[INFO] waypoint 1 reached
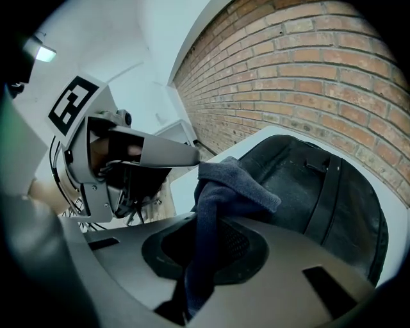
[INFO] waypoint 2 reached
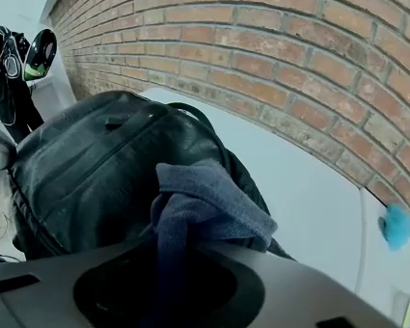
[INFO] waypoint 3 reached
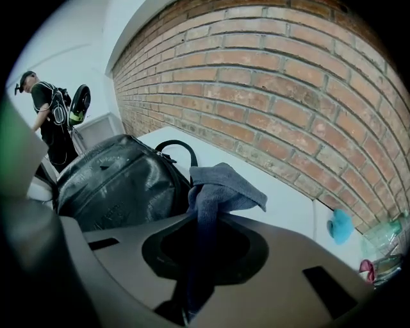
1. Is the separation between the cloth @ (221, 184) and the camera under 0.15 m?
Yep
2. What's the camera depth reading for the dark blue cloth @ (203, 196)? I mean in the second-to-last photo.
Around 0.109 m
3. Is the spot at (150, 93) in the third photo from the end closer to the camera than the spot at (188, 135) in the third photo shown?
Nope
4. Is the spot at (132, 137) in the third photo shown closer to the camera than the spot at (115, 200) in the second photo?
Nope
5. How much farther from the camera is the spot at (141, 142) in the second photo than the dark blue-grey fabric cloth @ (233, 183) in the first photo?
0.052 m
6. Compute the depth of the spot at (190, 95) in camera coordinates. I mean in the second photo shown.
Around 0.503 m
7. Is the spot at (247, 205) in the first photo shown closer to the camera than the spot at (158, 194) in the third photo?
Yep
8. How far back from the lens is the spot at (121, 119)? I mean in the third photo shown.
Around 1.501 m
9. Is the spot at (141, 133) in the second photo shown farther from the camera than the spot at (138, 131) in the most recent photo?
Nope
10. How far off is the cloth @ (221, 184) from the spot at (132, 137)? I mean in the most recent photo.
Around 0.249 m
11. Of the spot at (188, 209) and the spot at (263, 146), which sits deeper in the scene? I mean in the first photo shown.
The spot at (188, 209)
